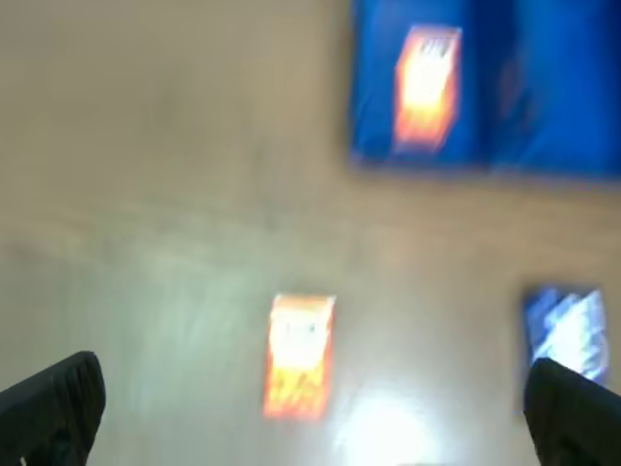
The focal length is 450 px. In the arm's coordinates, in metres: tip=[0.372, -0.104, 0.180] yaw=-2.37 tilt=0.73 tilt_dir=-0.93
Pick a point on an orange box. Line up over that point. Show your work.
Orange box: at (301, 322)
Going straight down, the gripper lands at: (289, 351)
Error right in the picture ≈ 0.007 m
Error up in the picture ≈ 0.017 m
Picture right, in the arm's axes = (cos(yaw), sin(yaw)) = (cos(-2.37), sin(-2.37)) = (-0.717, -0.697)
Picture up, in the arm's axes = (-sin(yaw), cos(yaw)) = (0.697, -0.717)
Move = error right × picture right + error up × picture up = 0.007 × (-0.717, -0.697) + 0.017 × (0.697, -0.717) = (0.007, -0.017) m
Target = tip + move = (0.372, -0.104) + (0.007, -0.017) = (0.379, -0.121) m
Length of the move = √(0.007² + (-0.017)²) = 0.018 m
Lined up before moving (within 0.02 m)? 0.018 < 0.02, so yes
